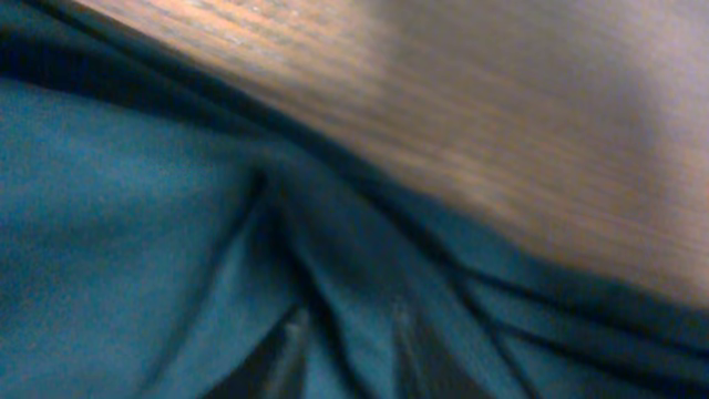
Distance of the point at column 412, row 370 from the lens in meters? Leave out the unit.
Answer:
0.076
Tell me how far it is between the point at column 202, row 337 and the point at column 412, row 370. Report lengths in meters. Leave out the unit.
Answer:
0.099
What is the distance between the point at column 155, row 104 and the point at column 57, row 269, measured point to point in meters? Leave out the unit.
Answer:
0.067
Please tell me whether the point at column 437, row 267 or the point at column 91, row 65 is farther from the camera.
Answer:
point at column 437, row 267
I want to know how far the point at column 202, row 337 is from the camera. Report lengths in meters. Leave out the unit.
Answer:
0.141
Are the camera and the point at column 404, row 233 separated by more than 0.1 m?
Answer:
yes
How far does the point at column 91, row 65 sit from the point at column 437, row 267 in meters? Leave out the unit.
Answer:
0.152
